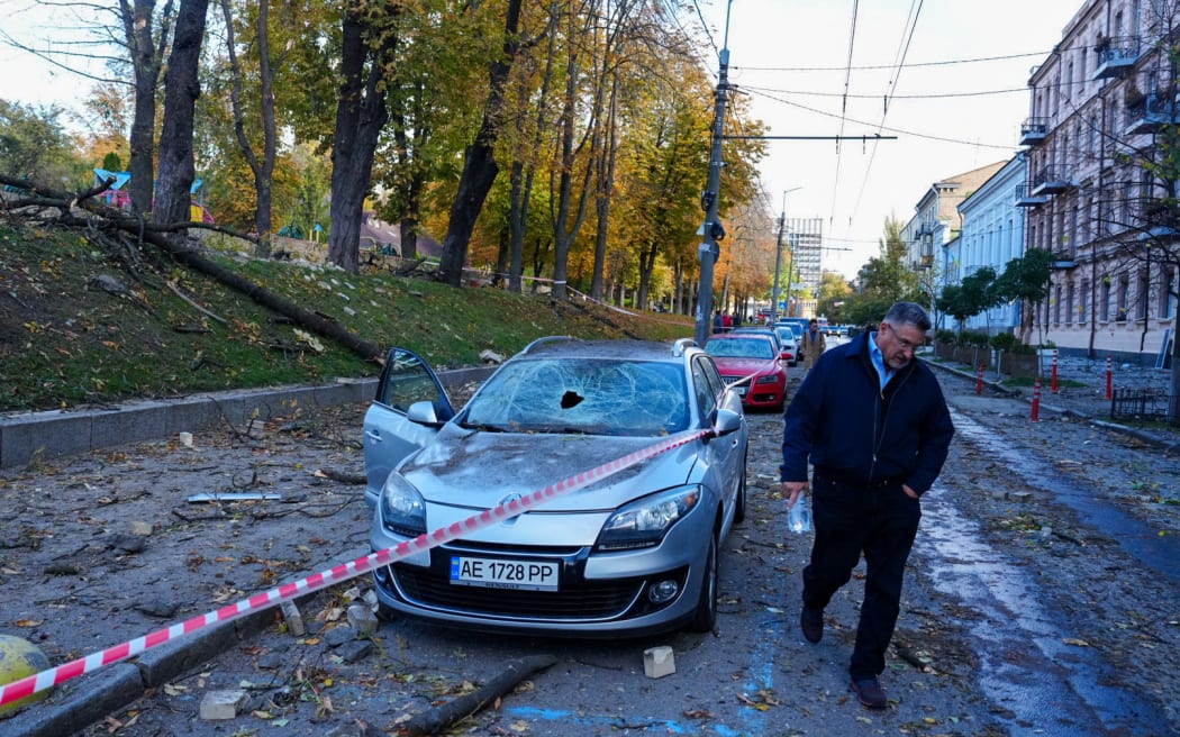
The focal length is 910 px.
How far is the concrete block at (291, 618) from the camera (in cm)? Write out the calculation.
Edges: (287, 600), (299, 637)
Actual span ≈ 20.2 cm
Span in the image = √((299 − 287)² + (637 − 600)²) = 39 px
Depth = focal length × actual span / span in the image = 910 × 20.2 / 39 = 471.3 cm
